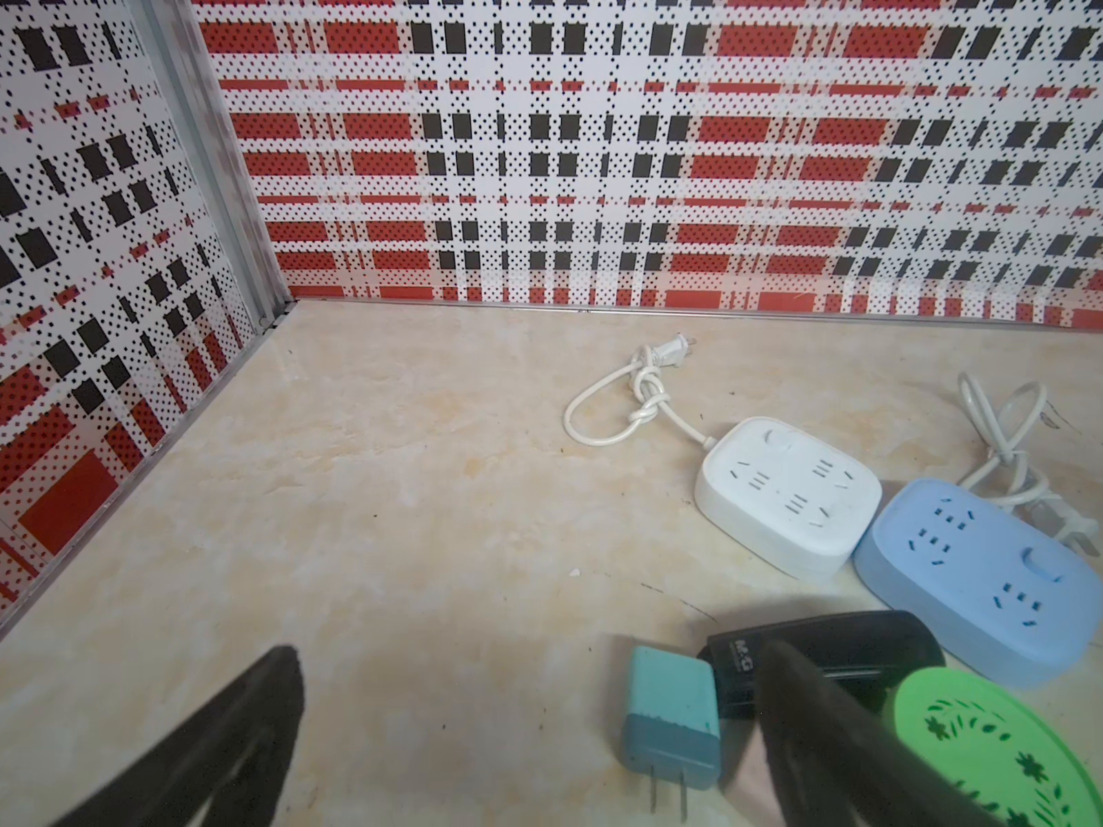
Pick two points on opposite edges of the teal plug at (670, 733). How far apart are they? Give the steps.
Actual size ≈ 4.2 cm
Opposite edges: (622, 733), (719, 733)
Size in pixels = 719 − 622 = 97 px
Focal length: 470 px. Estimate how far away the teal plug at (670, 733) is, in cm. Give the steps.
Depth = focal length × actual size ÷ size in pixels = 470 × 4.2 ÷ 97 = 20.4 cm
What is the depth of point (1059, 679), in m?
0.249
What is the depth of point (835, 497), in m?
0.299
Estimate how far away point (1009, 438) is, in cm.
35.2
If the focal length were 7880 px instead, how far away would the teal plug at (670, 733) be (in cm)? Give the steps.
Depth = focal length × actual size ÷ size in pixels = 7880 × 4.2 ÷ 97 = 341.2 cm
